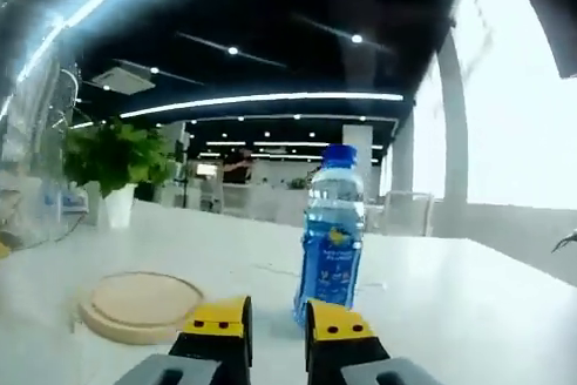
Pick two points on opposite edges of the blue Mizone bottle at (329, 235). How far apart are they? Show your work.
True size ≈ 6.2 cm
Opposite edges: (303, 233), (361, 239)
Apparent size = √((361 − 303)² + (239 − 233)²) = 58 px
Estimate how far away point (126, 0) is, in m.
1.89
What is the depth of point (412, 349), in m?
0.18
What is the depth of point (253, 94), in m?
4.03
